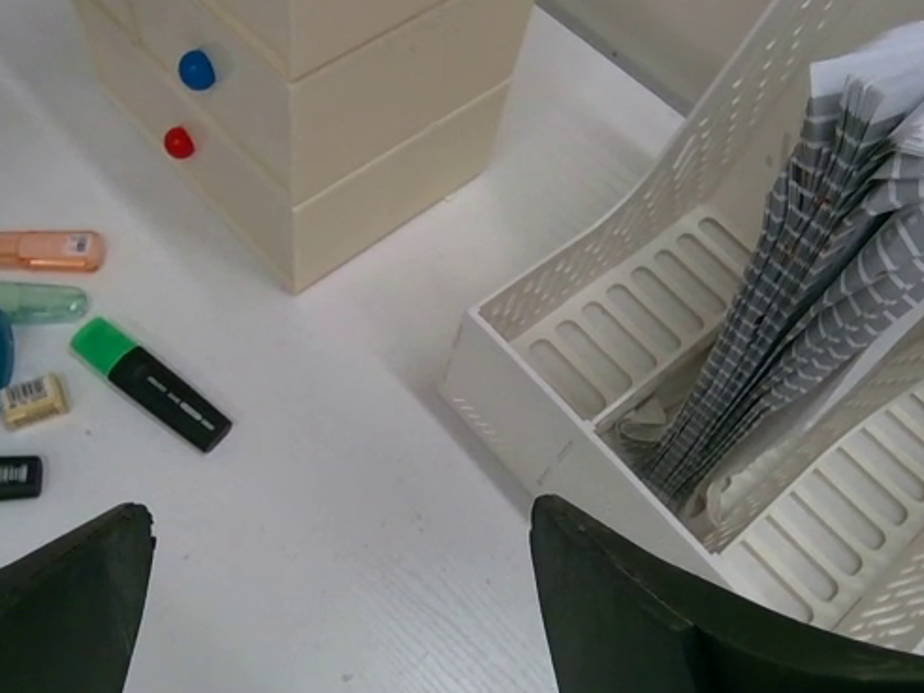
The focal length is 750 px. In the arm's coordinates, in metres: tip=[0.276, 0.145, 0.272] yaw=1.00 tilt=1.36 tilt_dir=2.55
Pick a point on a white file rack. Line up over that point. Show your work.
White file rack: pixel (842, 528)
Going straight down, the gripper lands at: (313, 690)
Offset right in the picture ≈ 0.300 m
Offset up in the picture ≈ 0.086 m
Picture right, in the arm's axes = (cos(yaw), sin(yaw)) = (cos(1.00), sin(1.00)) = (0.540, 0.841)
Picture up, in the arm's axes = (-sin(yaw), cos(yaw)) = (-0.841, 0.540)
Move = offset right × picture right + offset up × picture up = 0.300 × (0.540, 0.841) + 0.086 × (-0.841, 0.540) = (0.090, 0.299) m
Goal = tip + move = (0.276, 0.145) + (0.090, 0.299) = (0.366, 0.444) m
Length of the move = √(0.090² + 0.299²) = 0.312 m
Lined up to begin with (within 0.02 m)? 0.312 ≥ 0.02, so no
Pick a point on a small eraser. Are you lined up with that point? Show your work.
Small eraser: pixel (34, 400)
Going straight down, the gripper lands at: (313, 690)
Offset right in the picture ≈ -0.158 m
Offset up in the picture ≈ 0.149 m
Picture right, in the arm's axes = (cos(yaw), sin(yaw)) = (cos(1.00), sin(1.00)) = (0.540, 0.841)
Picture up, in the arm's axes = (-sin(yaw), cos(yaw)) = (-0.841, 0.540)
Move = offset right × picture right + offset up × picture up = -0.158 × (0.540, 0.841) + 0.149 × (-0.841, 0.540) = (-0.211, -0.052) m
Goal = tip + move = (0.276, 0.145) + (-0.211, -0.052) = (0.065, 0.093) m
Length of the move = √((-0.211)² + (-0.052)²) = 0.217 m
Lined up (within 0.02 m)? 0.217 ≥ 0.02, so no
